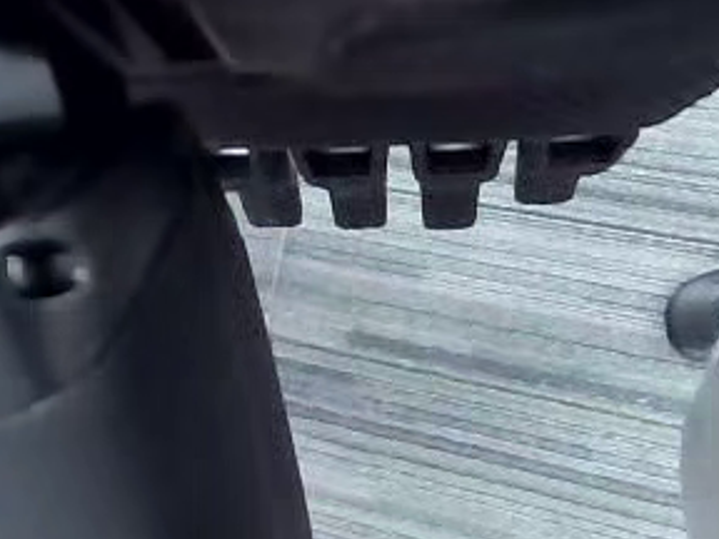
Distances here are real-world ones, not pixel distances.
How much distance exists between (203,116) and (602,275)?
551mm

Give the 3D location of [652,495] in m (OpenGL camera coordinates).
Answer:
(0.226, -0.173, -0.559)

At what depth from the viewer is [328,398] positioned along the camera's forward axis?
0.624 m

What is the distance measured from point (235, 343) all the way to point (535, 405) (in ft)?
1.799

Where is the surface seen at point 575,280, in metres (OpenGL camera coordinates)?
(0.169, -0.009, -0.585)

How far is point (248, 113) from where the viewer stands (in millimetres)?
69

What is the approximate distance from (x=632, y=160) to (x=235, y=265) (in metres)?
0.564

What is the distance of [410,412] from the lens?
60.7cm

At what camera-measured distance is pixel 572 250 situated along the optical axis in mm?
587

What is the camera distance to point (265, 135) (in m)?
0.075

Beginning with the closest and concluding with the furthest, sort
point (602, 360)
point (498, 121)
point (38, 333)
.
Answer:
point (38, 333), point (498, 121), point (602, 360)

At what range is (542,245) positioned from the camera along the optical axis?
0.593 metres

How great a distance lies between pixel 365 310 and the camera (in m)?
0.623

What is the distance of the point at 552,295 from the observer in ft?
1.929

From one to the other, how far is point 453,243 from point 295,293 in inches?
5.46

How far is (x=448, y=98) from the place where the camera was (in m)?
0.067

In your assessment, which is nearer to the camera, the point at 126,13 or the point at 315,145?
the point at 126,13

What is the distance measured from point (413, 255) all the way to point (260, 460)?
1.804 feet

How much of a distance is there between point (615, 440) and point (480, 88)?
558mm

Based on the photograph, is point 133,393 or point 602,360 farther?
point 602,360

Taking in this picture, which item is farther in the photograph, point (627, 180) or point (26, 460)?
point (627, 180)

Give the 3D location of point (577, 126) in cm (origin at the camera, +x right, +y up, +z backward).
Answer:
(2.2, 1.4, -7.6)

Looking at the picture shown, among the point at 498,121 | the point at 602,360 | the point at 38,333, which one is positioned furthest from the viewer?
the point at 602,360
